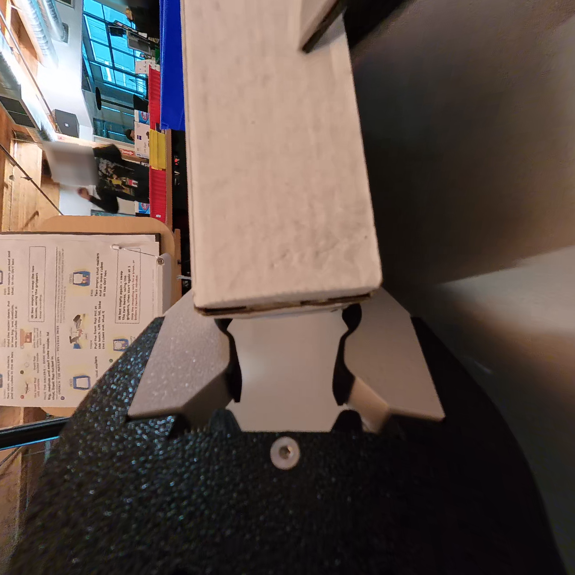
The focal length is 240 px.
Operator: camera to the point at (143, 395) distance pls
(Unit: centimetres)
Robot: 6.5
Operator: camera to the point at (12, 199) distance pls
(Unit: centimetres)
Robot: 448.0
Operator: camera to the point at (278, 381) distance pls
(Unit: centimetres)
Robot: 24.4
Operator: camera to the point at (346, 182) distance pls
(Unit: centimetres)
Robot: 6.7
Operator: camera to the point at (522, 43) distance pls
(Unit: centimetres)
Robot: 8.0
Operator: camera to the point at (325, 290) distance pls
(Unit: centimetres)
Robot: 6.4
